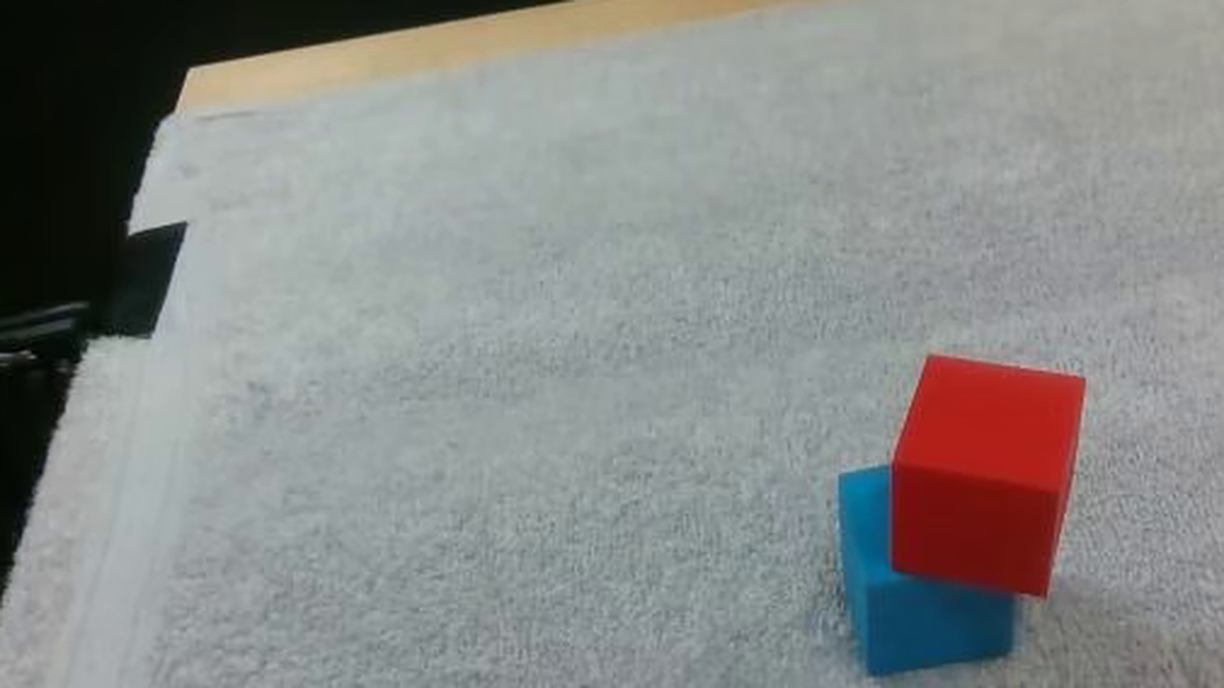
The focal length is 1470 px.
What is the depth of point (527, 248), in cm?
53.3
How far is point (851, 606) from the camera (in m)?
0.383
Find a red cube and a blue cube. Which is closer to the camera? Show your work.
Red cube: at (990, 432), depth ≈ 32.6 cm
Blue cube: at (914, 621), depth ≈ 36.0 cm
Compare the depths: 32.6 < 36.0
Closer: red cube
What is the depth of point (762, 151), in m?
0.557
